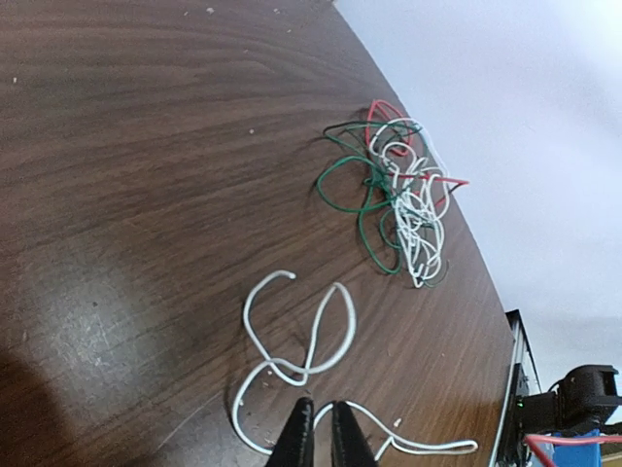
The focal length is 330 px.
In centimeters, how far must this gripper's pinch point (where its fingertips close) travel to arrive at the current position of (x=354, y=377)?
10.3

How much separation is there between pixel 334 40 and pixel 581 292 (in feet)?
1.89

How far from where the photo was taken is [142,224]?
132 millimetres

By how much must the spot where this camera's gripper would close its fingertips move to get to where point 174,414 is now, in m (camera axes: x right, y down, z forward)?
(-0.060, 0.016, 0.018)

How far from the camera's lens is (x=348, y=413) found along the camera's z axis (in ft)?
0.26

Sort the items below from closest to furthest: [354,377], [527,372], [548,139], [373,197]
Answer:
[354,377], [373,197], [548,139], [527,372]

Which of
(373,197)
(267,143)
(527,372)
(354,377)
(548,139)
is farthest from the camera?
(527,372)

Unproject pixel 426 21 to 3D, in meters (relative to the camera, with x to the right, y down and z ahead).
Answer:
(0.183, -0.379, 0.452)

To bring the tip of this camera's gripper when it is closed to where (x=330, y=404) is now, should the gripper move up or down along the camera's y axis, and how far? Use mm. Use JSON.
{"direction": "down", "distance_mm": 37}

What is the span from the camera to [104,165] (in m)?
0.12

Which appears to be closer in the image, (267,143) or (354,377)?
(354,377)

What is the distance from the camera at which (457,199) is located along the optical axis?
1.715ft

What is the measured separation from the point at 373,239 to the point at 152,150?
178 millimetres

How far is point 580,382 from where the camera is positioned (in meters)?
0.30

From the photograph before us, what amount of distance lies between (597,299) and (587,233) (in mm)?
126

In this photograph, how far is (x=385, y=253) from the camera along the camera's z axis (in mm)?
267

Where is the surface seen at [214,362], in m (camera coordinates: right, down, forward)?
(-0.047, 0.053, 0.133)

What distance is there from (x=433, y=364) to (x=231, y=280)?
7.83 inches

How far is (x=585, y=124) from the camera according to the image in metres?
0.37

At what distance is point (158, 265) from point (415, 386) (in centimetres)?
20.4

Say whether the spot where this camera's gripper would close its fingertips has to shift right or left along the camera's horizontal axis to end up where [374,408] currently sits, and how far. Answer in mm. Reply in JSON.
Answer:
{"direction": "right", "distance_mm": 35}

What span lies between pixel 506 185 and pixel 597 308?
29.0 cm

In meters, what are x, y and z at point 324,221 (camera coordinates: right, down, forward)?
(0.003, -0.015, 0.224)

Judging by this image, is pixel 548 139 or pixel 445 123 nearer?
pixel 548 139

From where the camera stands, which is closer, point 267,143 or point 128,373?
point 128,373

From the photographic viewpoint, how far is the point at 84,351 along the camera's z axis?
0.10 meters

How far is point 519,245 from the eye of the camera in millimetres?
486
